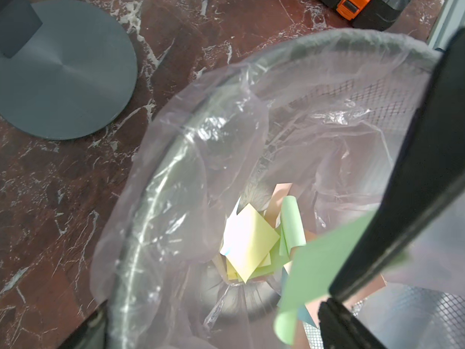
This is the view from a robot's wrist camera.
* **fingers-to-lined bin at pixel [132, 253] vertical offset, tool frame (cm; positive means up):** 2.4
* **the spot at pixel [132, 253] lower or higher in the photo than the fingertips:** higher
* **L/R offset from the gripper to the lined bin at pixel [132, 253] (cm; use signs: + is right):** -3.0
